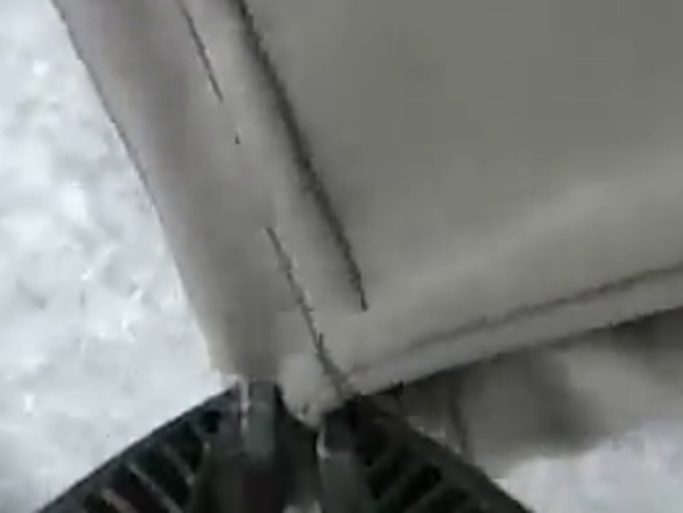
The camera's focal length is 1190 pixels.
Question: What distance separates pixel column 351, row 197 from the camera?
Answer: 13.7 cm.

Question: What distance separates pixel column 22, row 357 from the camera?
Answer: 15.9 cm.

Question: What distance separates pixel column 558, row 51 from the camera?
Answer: 13.3 cm.

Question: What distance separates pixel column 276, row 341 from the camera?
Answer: 13.8 cm.

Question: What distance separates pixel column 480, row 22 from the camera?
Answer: 13.4 cm.

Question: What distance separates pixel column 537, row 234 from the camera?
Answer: 13.4 cm.

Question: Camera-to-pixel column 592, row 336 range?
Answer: 14.0 cm.

